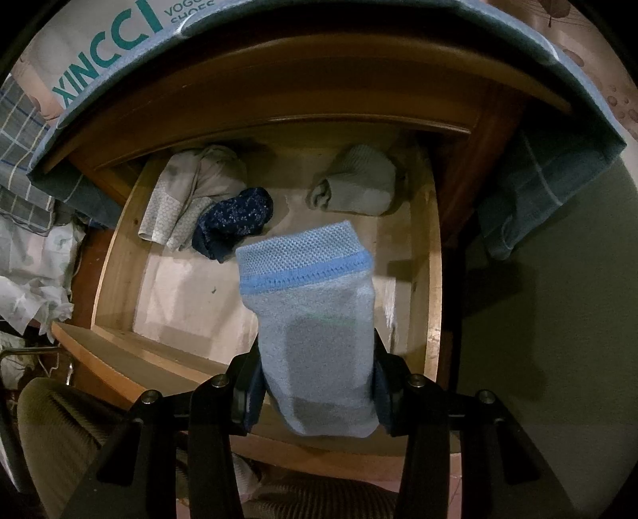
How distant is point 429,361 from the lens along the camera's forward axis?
0.149 meters

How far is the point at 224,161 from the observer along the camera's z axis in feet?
0.846

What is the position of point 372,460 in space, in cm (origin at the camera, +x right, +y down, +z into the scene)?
(2.4, 8.5, 8.5)

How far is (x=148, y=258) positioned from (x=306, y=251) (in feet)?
1.023

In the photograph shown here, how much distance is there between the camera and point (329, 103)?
12.4cm

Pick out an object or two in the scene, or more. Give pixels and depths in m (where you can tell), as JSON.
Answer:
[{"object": "blue checked cloth", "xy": [534, 188]}, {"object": "padded chair", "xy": [59, 431]}, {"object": "open wooden drawer", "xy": [432, 279], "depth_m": 0.167}]

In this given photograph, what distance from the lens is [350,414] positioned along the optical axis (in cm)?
9.5

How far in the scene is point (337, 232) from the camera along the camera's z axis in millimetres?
87

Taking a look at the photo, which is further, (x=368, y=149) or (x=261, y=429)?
(x=368, y=149)

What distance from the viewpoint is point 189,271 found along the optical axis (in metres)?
0.272

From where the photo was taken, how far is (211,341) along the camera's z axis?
24.4cm

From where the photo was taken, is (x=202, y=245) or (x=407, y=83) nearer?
(x=407, y=83)

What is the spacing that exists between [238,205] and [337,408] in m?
0.221

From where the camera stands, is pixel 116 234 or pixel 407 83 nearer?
pixel 407 83

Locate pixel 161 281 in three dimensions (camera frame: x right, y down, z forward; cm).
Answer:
(-20.8, 1.4, 27.5)

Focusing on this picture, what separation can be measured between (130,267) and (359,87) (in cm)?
32.8

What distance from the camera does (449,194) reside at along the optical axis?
19.1 cm

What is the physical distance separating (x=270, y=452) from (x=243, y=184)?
275 millimetres
